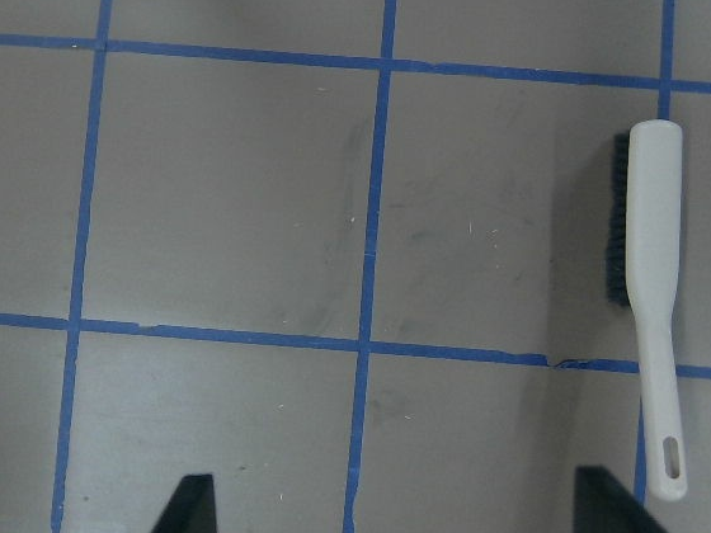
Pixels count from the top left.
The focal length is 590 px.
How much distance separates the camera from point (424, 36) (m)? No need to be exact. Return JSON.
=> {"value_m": 0.50}
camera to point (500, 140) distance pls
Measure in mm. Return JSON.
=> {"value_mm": 495}
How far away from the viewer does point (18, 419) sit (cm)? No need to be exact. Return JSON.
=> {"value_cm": 49}
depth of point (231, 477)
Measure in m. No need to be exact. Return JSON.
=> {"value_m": 0.49}
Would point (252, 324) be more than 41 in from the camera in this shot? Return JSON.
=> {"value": false}
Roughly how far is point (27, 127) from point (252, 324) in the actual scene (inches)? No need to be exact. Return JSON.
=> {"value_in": 10}
